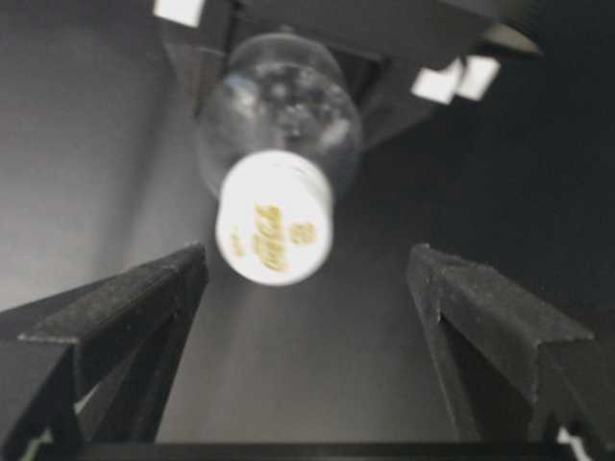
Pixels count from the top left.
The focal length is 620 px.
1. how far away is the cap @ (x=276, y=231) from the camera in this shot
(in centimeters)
16.9 cm
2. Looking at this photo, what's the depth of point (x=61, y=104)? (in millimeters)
349 mm
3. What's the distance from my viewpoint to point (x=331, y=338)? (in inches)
16.2 in
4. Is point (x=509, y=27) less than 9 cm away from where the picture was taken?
No
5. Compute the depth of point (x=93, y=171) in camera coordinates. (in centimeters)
36.4 cm
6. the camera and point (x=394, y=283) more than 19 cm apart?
Yes
